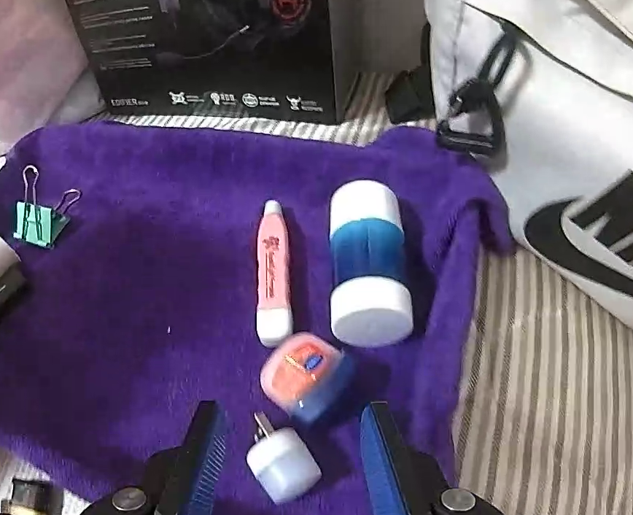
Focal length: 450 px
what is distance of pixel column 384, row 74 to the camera That's 373 mm.
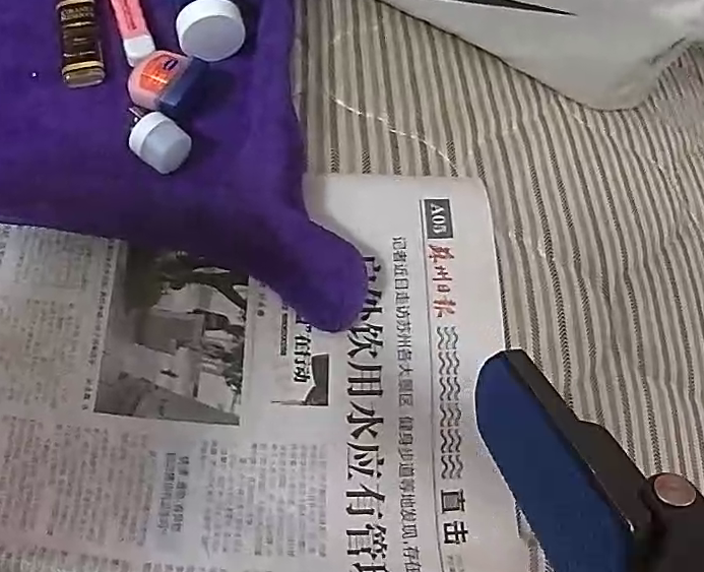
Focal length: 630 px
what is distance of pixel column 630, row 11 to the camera That's 288 mm.
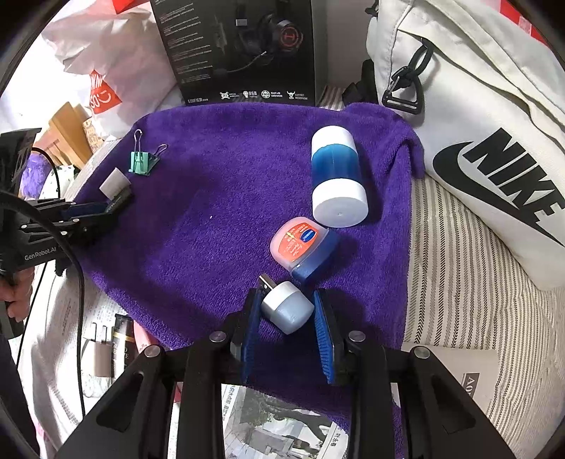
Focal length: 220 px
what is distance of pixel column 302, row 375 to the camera That's 104 mm.
